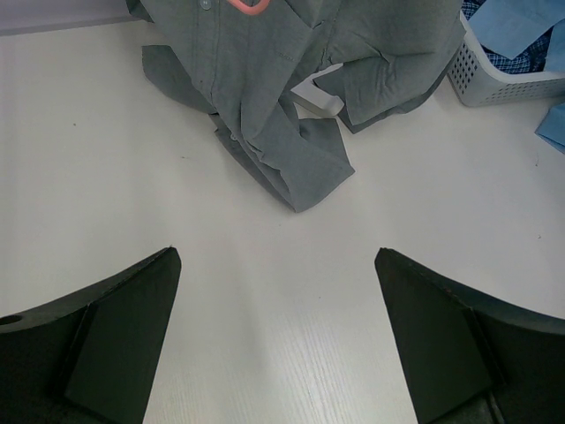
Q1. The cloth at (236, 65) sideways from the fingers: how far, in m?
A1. Left: 0.051 meters

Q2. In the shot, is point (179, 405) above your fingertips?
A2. No

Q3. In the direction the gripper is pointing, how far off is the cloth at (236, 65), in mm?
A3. Around 279 millimeters

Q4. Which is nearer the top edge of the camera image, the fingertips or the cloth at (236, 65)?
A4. The cloth at (236, 65)

